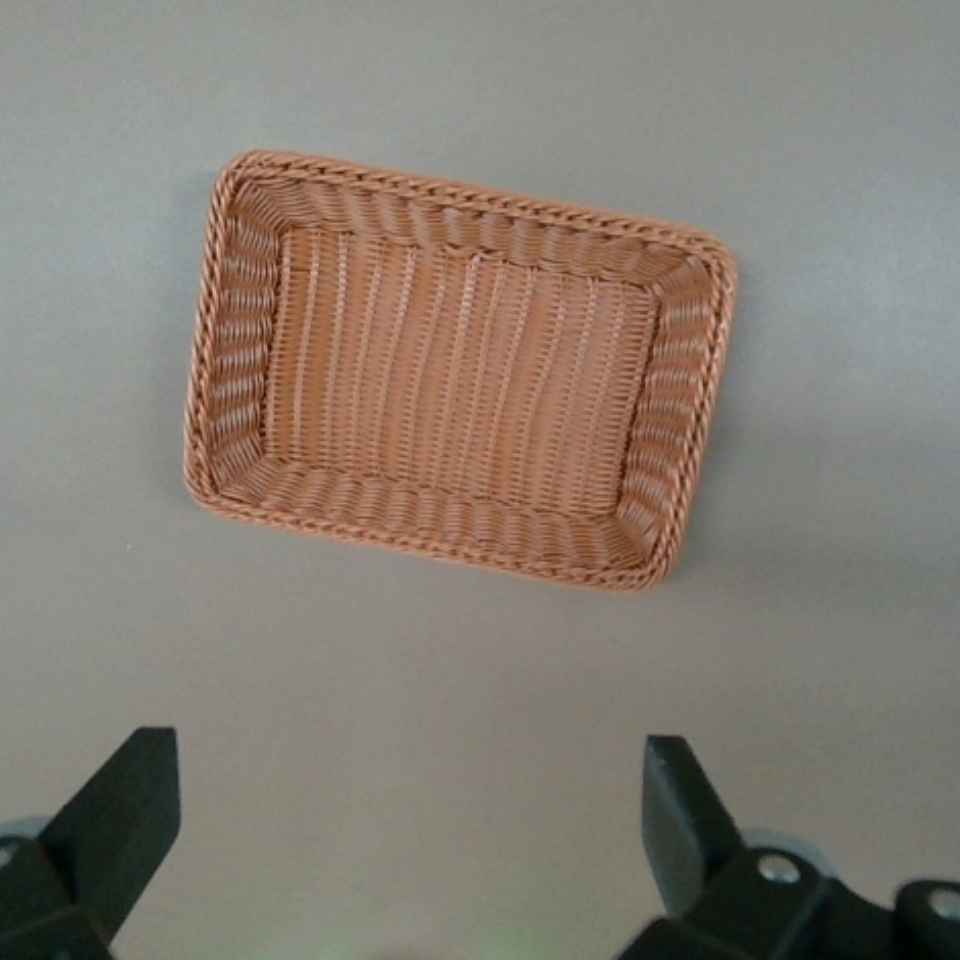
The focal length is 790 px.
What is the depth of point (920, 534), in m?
0.592
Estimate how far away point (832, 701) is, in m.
0.618
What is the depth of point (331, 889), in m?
0.664
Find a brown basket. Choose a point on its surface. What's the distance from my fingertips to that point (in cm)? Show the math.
Where the fingertips would meet: at (412, 777), depth: about 16.4 cm
Brown basket: at (458, 372), depth: about 58.0 cm
Forward = object depth - fingertip depth = 58.0 - 16.4 = 41.6 cm
Right of the fingertips: about 0.8 cm
Down from the fingertips: about -14.0 cm
Straight-line distance = sqrt(forward^2 + right^2 + down^2) = sqrt(41.6^2 + 0.8^2 + (-14.0)^2) = 43.9 cm
